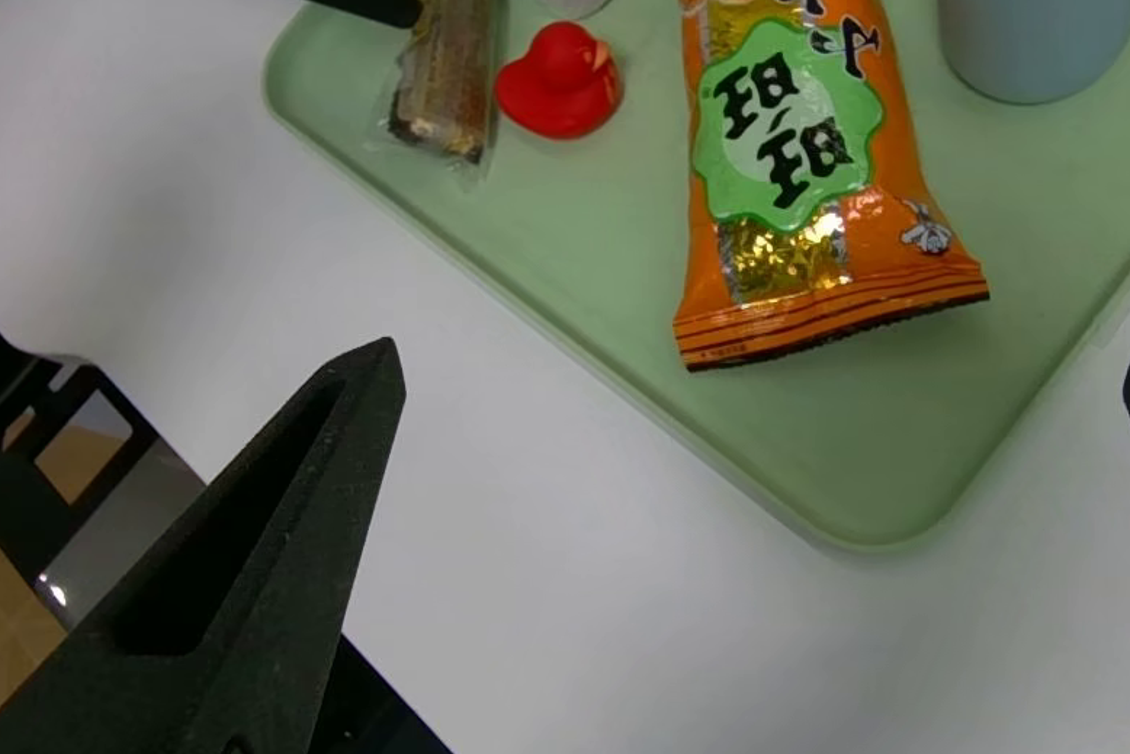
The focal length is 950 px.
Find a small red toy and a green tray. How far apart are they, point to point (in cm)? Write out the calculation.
Small red toy: pixel (559, 84), depth: about 37.2 cm
Green tray: pixel (850, 429), depth: about 33.3 cm
Gap in the image plane: about 17.3 cm
Depth gap = 37.2 - 33.3 = 3.9 cm
Distance = sqrt(gap in the image plane^2 + depth gap^2) = sqrt(17.3^2 + 3.9^2) = 17.7 cm
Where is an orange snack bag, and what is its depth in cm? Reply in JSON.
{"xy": [830, 259], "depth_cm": 32.0}
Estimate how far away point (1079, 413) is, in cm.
31.5
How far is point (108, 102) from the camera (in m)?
0.491
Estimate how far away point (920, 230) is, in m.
0.311
